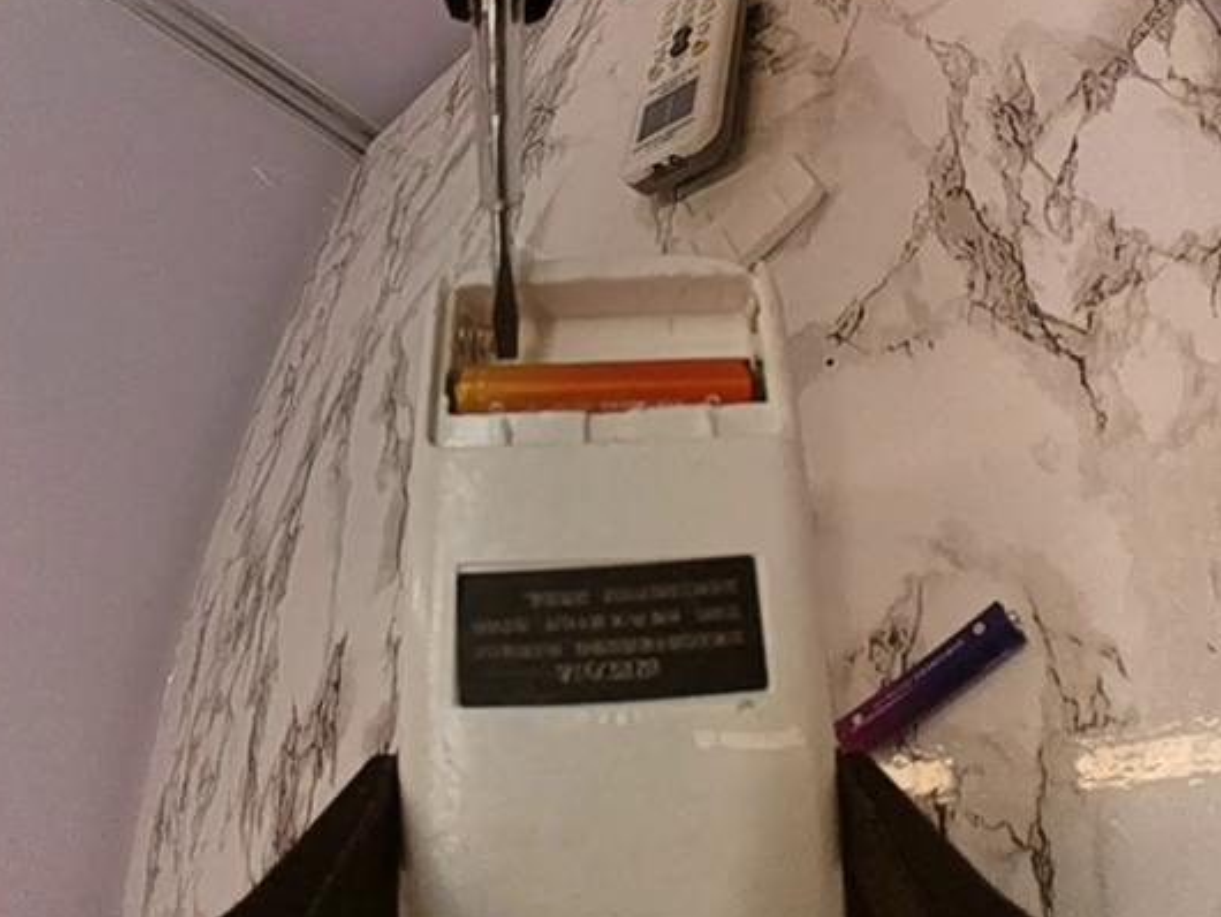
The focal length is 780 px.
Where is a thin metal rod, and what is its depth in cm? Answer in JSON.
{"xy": [263, 74], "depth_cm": 76.4}
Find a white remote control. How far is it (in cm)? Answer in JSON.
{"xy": [687, 102], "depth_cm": 28.2}
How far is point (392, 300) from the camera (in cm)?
49.1
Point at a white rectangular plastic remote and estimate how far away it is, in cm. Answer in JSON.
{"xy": [616, 743], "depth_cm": 8.3}
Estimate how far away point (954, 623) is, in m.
0.15
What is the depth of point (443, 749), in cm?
8.3
